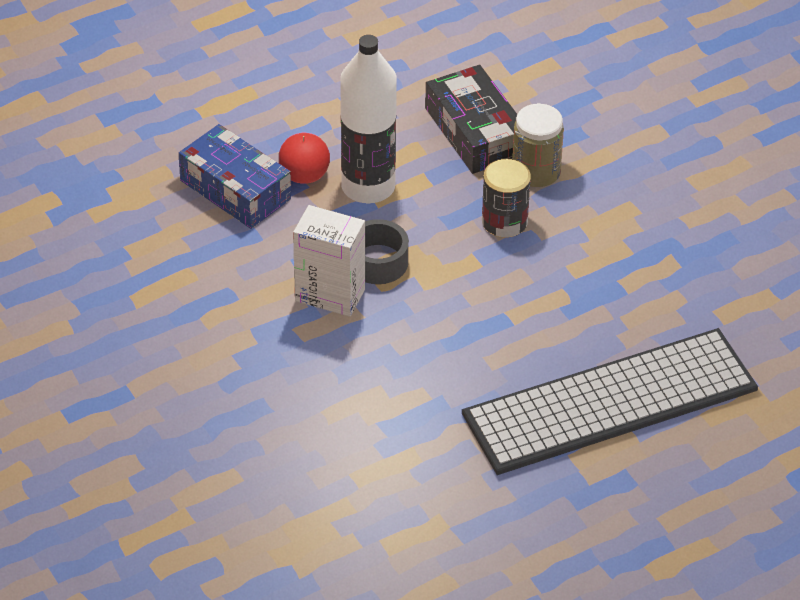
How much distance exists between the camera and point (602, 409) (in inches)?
161.92

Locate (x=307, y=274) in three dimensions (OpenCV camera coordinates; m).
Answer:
(-0.143, -0.039, 4.220)

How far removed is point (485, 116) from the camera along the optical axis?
4.476 meters

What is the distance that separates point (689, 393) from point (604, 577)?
0.364 metres

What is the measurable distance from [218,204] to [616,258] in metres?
0.645

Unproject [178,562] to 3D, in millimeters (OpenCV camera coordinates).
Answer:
(-318, 377, 3928)

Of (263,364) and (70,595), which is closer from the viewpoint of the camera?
(70,595)

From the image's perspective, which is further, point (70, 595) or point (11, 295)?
point (11, 295)

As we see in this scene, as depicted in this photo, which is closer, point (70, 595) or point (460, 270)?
point (70, 595)

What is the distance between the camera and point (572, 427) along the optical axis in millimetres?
4084

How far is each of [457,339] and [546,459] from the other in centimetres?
27.1

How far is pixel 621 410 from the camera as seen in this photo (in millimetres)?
4108

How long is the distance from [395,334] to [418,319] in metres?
0.048

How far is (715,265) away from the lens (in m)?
4.337

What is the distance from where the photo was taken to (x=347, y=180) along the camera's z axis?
4.408m

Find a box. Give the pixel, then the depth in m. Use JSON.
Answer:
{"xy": [235, 176], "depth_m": 4.371}

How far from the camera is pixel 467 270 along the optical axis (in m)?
4.325

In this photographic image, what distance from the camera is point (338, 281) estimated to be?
420.5cm
